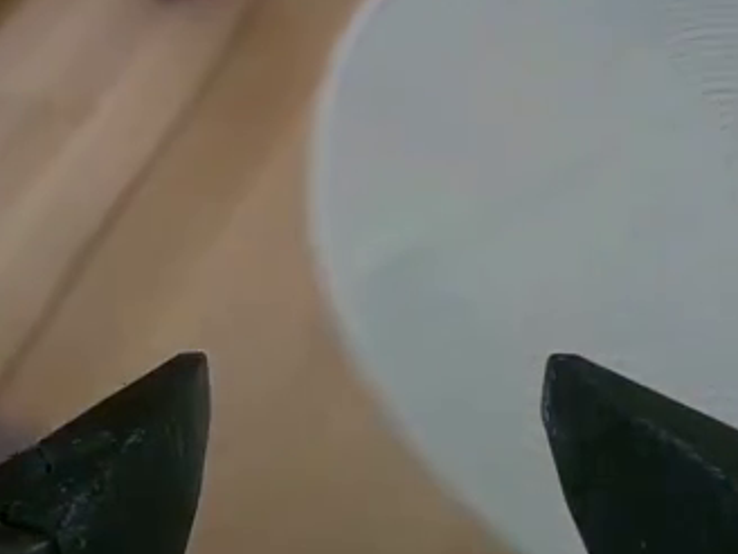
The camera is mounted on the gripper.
**What depth would a depth sensor at the camera report for the spot at pixel x=280, y=55?**
roughly 34.1 cm

**what is the distance from camera to the spot at pixel x=46, y=257 minus the distance to the spot at pixel x=651, y=449**
roughly 22.9 cm

**how far apart the spot at pixel x=104, y=453 and the spot at pixel x=325, y=32**
roughly 30.5 cm

**Range to the spot at pixel x=325, y=32?**
roughly 34.5 cm

**Estimate the true distance between the spot at pixel x=104, y=266 and the spot at pixel x=651, y=449.**
roughly 27.1 cm

